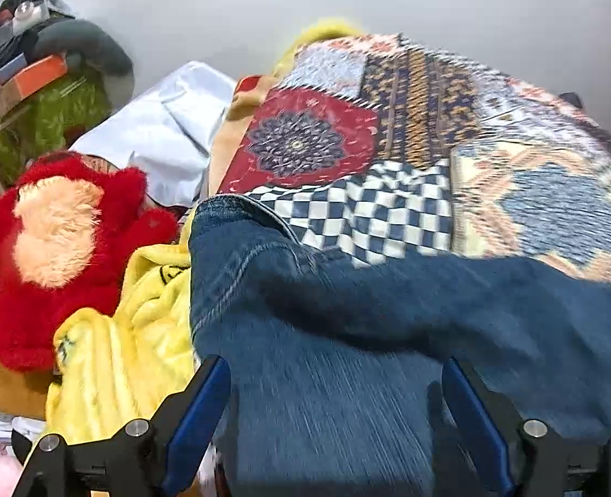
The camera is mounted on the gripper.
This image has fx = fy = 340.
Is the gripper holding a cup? No, there is no cup in the gripper.
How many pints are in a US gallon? There are eight pints in a US gallon.
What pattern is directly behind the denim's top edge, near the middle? Blue and white checks
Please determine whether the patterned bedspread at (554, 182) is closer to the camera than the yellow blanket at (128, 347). No
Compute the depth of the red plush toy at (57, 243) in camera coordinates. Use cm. Around 28.0 centimetres
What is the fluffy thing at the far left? It is a red plush toy with a peach-coloured patch.
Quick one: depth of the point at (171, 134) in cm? Around 57.8 centimetres
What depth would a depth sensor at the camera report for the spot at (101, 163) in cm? Around 42.1 centimetres
